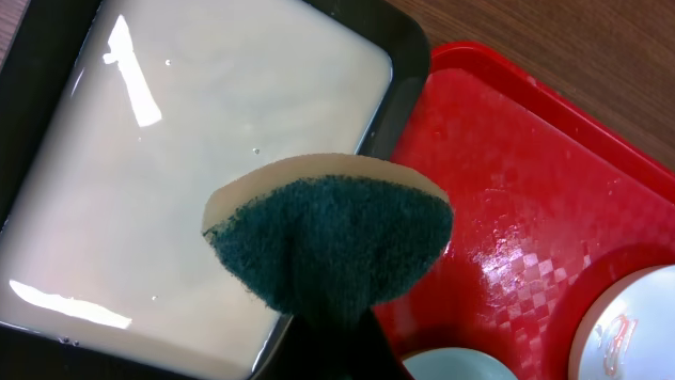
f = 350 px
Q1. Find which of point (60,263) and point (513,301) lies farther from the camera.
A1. point (513,301)

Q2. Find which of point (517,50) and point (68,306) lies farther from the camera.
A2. point (517,50)

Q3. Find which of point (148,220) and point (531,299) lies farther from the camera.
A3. point (531,299)

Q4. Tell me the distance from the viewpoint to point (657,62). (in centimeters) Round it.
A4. 29

